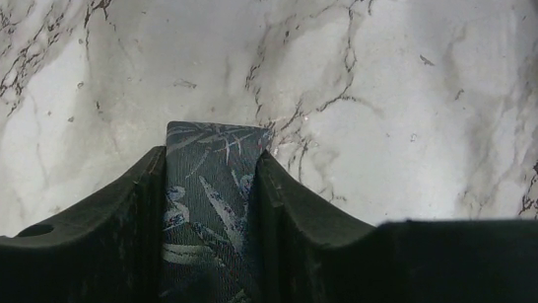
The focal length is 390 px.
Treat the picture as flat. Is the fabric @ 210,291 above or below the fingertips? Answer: Below.
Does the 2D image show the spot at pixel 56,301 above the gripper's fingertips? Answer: No.
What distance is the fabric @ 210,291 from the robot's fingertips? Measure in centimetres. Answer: Approximately 5.0 cm.
